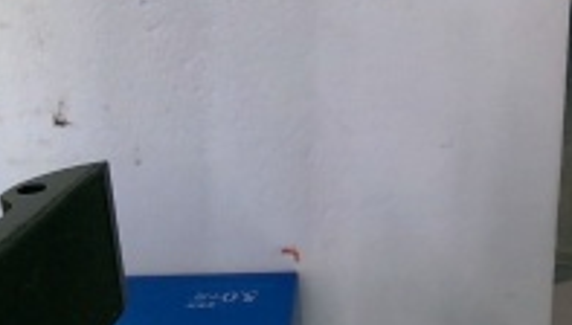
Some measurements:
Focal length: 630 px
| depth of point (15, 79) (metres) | 0.329 |
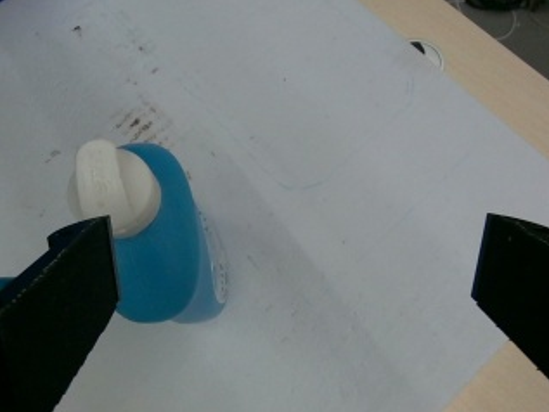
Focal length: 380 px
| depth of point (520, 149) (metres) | 0.358 |
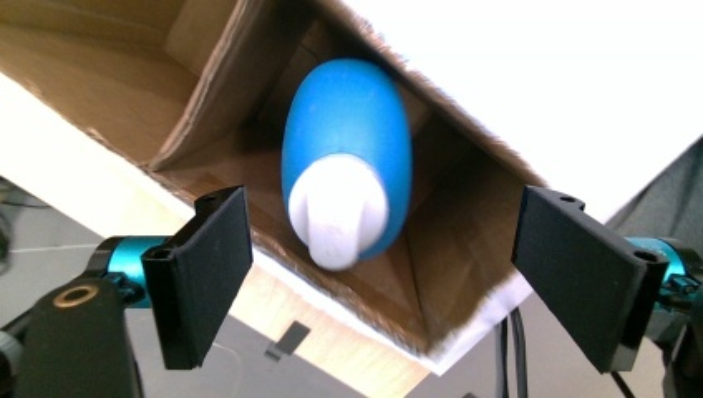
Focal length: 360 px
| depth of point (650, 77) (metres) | 0.277 |
